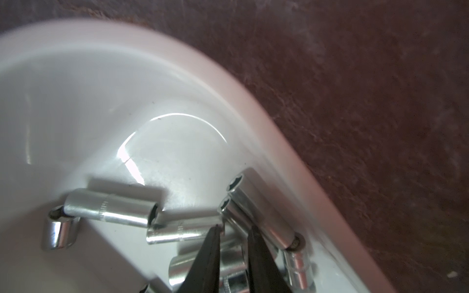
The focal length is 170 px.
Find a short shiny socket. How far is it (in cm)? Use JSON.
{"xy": [298, 267], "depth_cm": 10.7}
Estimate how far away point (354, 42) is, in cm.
9.8
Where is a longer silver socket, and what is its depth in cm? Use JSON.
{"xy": [87, 204], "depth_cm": 9.2}
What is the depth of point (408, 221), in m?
0.116
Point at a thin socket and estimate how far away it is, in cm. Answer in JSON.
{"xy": [189, 229], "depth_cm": 10.2}
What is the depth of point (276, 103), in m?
0.103
